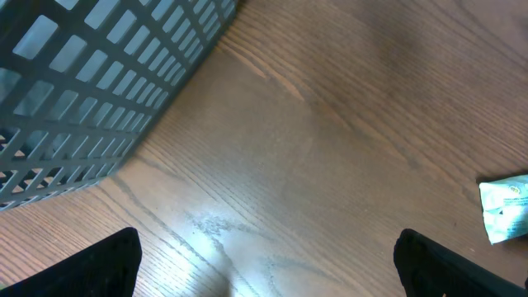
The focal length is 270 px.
- Check the distance from my fingertips to the teal wipes packet. Use mm.
- The fingertips are 411 millimeters from the teal wipes packet.
